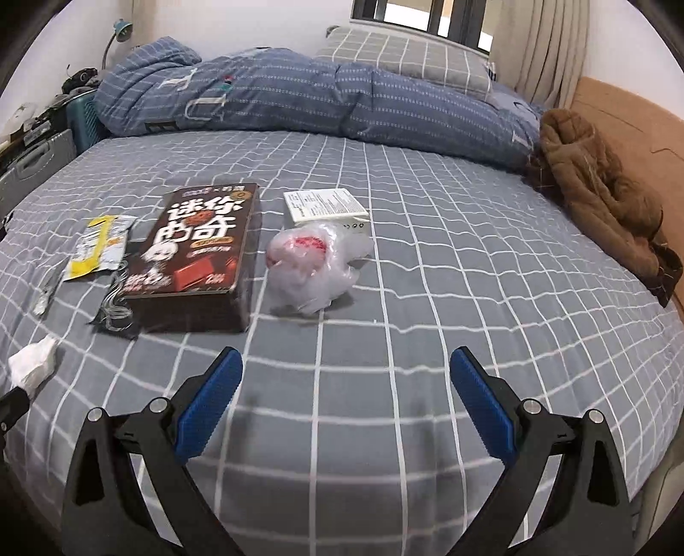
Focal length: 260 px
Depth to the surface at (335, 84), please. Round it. 0.53 meters
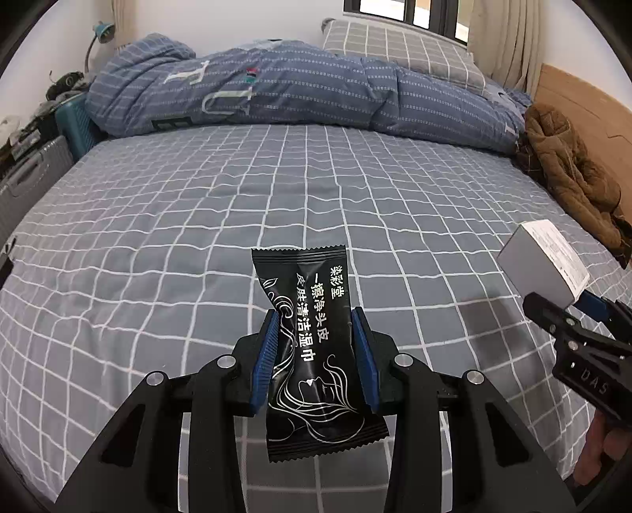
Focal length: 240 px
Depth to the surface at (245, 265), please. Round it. 0.23 meters
